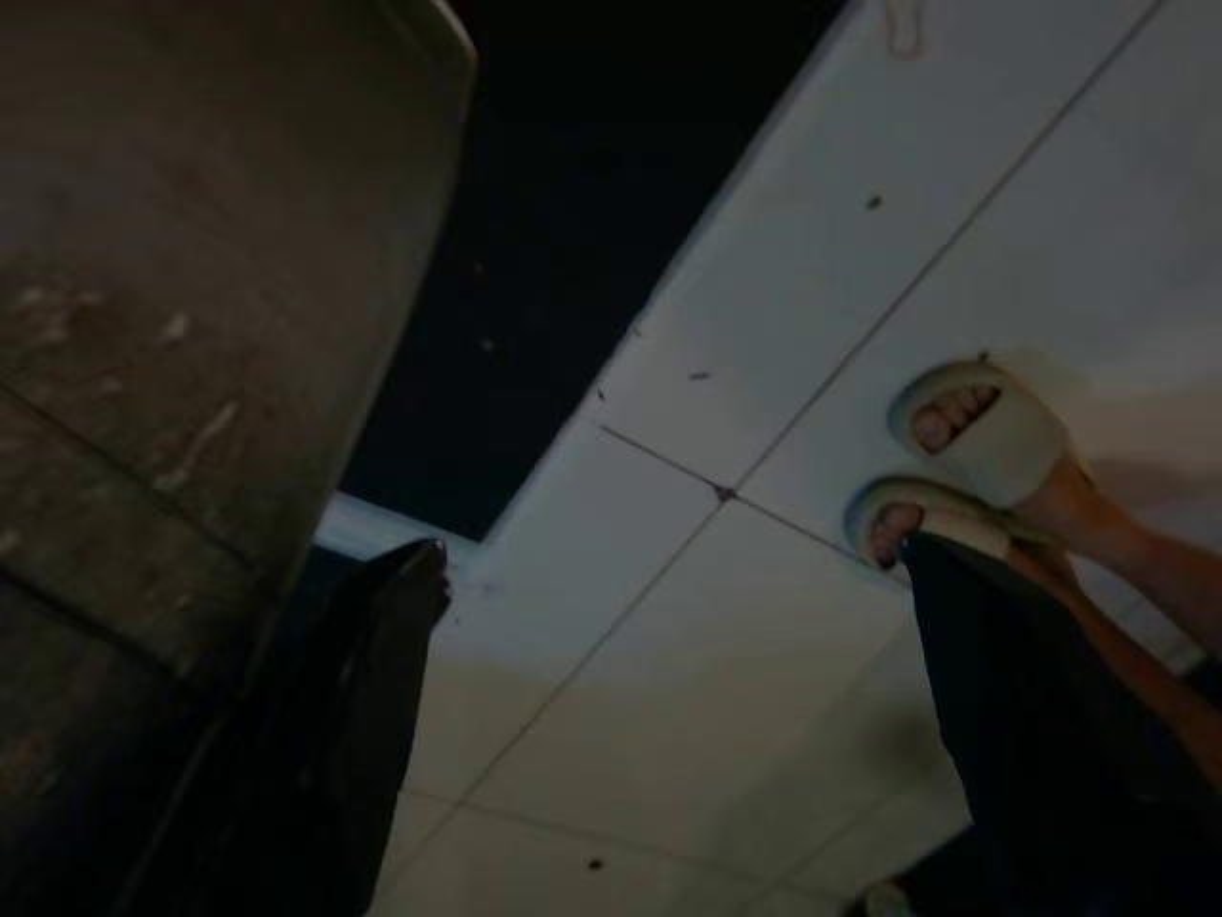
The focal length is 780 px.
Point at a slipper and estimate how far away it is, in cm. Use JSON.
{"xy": [1003, 457], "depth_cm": 68.9}
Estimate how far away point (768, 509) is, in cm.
76.1
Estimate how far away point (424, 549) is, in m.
0.099
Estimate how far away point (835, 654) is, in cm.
90.4
